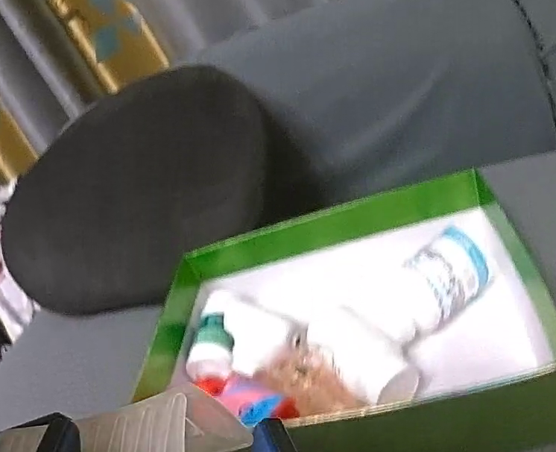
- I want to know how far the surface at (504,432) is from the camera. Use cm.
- Approximately 20.2 cm.
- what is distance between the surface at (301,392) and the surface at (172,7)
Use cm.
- I get 87.9 cm.
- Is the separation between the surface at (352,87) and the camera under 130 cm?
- yes
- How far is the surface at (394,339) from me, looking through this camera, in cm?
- Estimated at 29.2 cm.
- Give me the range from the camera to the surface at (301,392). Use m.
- Looks like 0.260 m.
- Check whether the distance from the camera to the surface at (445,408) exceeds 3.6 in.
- yes
